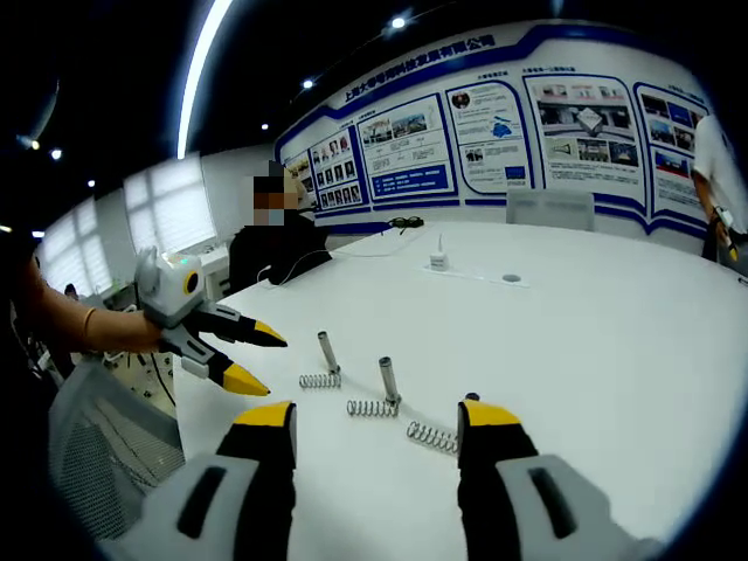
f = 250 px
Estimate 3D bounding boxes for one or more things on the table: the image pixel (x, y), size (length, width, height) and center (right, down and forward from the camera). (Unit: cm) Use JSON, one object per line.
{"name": "metal cylindrical pin", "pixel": [393, 396], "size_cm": [1.4, 1.0, 5.6], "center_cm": [1.6, 10.1, 22.4]}

